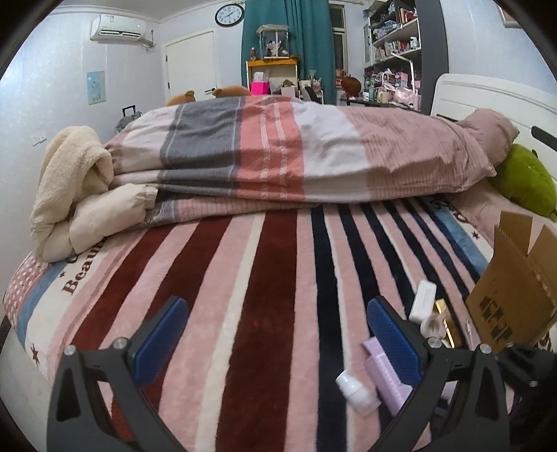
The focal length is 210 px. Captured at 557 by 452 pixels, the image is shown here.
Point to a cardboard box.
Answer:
(511, 289)

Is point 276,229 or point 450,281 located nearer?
point 450,281

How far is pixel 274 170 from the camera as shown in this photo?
47.6 centimetres

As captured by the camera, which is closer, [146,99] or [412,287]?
[412,287]

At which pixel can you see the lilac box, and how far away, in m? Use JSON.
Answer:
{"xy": [383, 375], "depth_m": 0.177}

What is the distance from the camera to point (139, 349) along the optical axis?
0.060 meters

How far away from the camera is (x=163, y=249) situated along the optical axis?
39.3 cm

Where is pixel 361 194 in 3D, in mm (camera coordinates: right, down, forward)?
(204, -100, 485)

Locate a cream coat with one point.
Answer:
(73, 184)

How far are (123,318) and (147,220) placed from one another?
0.852 feet

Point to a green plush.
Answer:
(525,181)

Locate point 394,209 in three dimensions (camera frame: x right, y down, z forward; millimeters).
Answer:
(321, -71, 518)

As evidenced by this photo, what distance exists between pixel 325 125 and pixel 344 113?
0.388ft

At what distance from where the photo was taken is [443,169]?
43.5 cm

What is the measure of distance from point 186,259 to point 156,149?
12.09 inches

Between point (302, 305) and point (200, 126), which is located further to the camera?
point (200, 126)

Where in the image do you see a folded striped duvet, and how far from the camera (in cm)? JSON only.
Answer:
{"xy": [278, 156], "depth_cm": 47.9}

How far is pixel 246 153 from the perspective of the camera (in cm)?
46.8

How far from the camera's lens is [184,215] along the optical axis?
460 mm

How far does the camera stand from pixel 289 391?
0.191m

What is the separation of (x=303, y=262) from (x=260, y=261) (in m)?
0.075

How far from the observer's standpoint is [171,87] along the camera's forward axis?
2350mm

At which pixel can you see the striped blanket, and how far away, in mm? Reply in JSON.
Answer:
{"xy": [264, 295], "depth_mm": 308}
